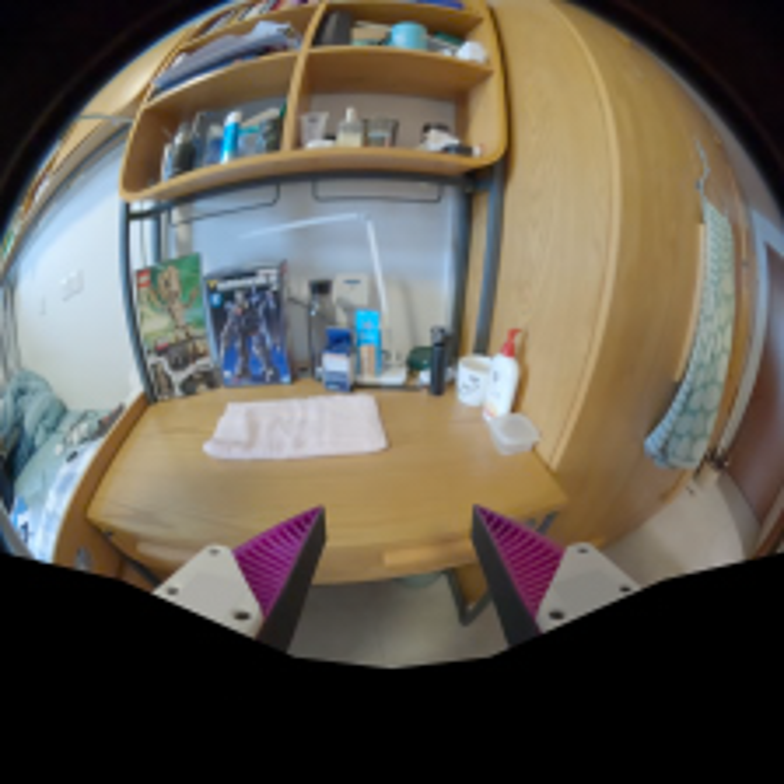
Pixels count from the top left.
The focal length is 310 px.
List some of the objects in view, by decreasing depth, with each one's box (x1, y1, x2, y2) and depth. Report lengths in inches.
- white desk lamp: [242, 214, 406, 385], 30.4 in
- light blue box: [357, 312, 382, 374], 27.3 in
- white mug: [458, 354, 490, 406], 25.6 in
- black bottle: [430, 326, 448, 396], 25.6 in
- blue robot model box: [203, 262, 290, 385], 25.0 in
- white pump bottle: [483, 329, 522, 420], 23.7 in
- pink towel: [203, 396, 388, 458], 23.5 in
- clear plastic container: [486, 413, 539, 455], 21.1 in

